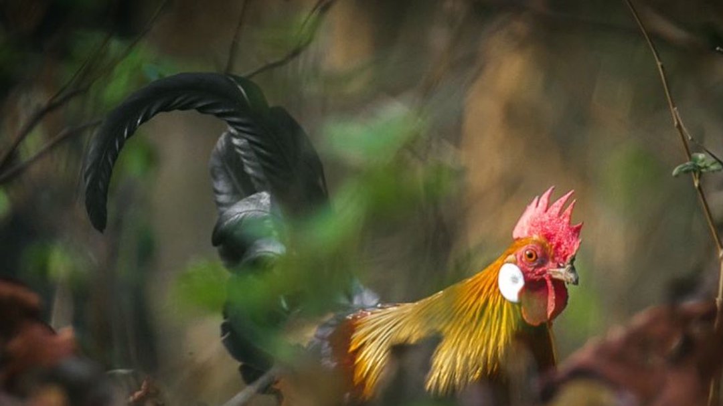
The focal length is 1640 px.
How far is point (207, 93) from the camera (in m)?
1.440
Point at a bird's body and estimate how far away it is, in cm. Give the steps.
Location: (296, 189)
Edges: (104, 125), (553, 350)
Apparent span = √((553 − 104)² + (350 − 125)²) = 502 px
Physical span ≈ 48.0 cm
Depth = focal length × physical span ÷ apparent span = 1640 × 48.0 ÷ 502 = 156.8 cm
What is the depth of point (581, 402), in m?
0.843
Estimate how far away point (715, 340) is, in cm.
86.5
